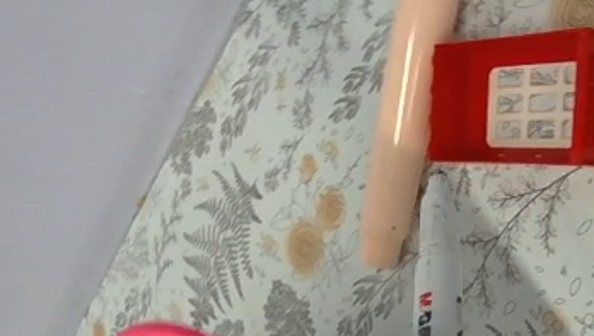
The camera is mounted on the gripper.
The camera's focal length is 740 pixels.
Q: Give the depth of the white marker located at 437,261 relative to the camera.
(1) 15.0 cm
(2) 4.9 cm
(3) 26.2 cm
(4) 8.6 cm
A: (1) 15.0 cm
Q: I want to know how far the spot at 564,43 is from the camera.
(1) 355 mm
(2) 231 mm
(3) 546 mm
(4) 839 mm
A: (1) 355 mm
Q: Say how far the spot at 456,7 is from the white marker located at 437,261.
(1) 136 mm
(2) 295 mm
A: (2) 295 mm
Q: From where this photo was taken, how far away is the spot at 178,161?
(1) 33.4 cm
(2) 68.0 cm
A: (2) 68.0 cm
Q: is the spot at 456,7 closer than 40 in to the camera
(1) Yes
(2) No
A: (1) Yes
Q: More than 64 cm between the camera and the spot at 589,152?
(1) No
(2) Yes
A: (1) No
